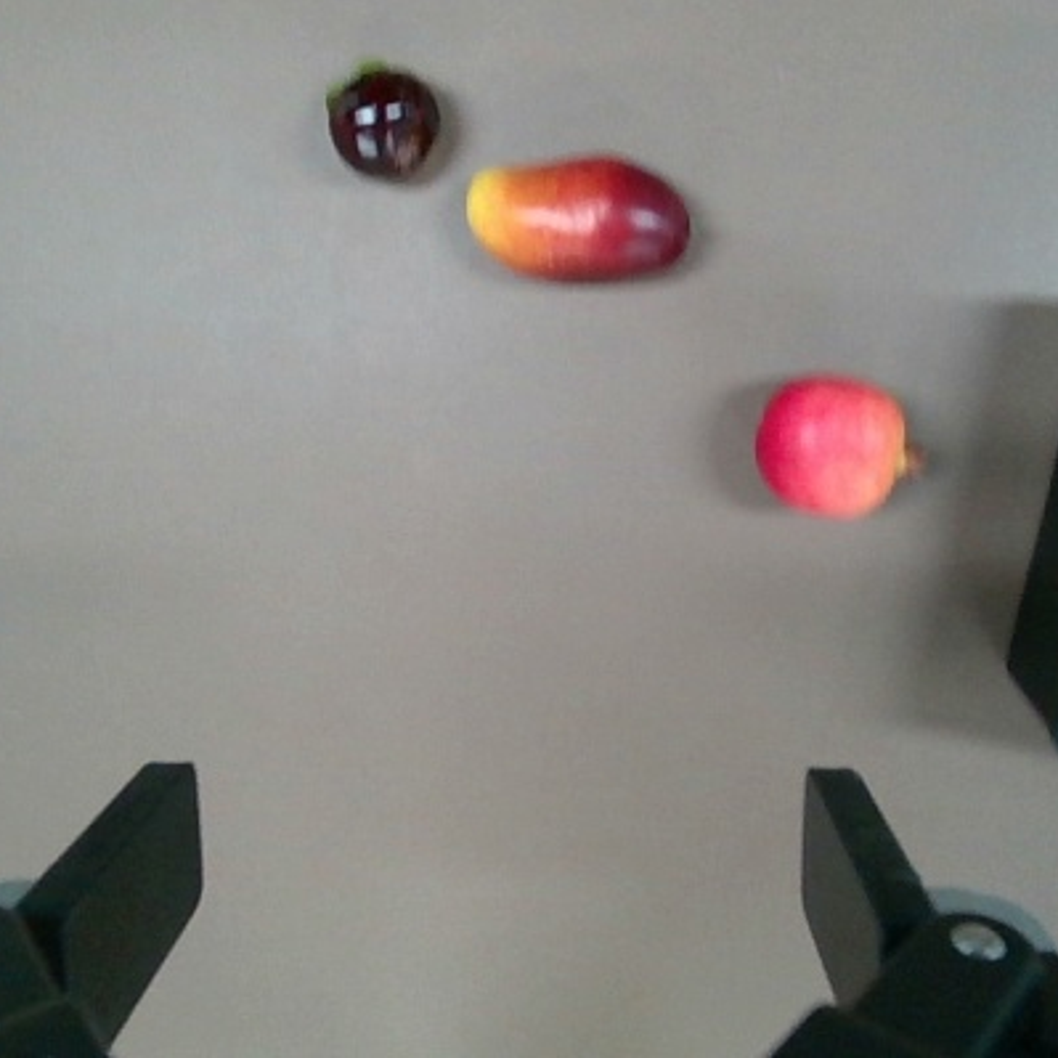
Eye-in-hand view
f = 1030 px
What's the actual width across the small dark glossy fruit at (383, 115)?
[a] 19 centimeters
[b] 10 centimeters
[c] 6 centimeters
[c]
